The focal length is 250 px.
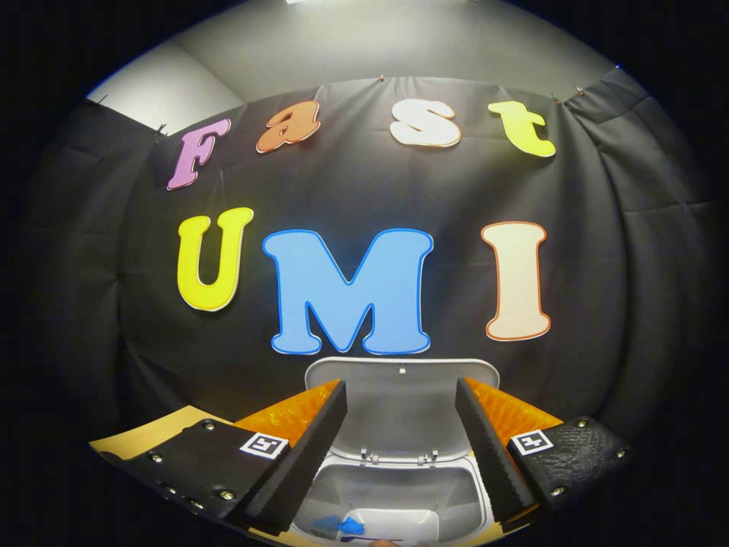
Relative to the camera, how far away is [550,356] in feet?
1.357

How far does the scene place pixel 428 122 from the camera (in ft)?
1.696

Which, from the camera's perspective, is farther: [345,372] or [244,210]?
[244,210]

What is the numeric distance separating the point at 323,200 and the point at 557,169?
62.2 cm

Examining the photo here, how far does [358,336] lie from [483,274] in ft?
0.976

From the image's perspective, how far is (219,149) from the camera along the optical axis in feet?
1.934

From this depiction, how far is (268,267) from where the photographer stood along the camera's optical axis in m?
0.524

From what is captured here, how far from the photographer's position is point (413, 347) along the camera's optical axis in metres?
0.466

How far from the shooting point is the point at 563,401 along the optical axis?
1.277ft

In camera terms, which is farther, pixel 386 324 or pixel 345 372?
pixel 386 324

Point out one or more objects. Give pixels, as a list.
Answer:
- garbage bin (397,501)

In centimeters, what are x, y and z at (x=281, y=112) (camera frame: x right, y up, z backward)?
(-29.9, 58.8, -58.5)

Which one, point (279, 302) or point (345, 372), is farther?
point (279, 302)

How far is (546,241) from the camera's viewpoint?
434 mm

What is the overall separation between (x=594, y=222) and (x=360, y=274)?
63.1 cm

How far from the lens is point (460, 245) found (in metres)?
0.468

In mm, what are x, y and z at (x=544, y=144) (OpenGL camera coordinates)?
(494, 435, -452)

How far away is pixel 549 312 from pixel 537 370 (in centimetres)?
16.3
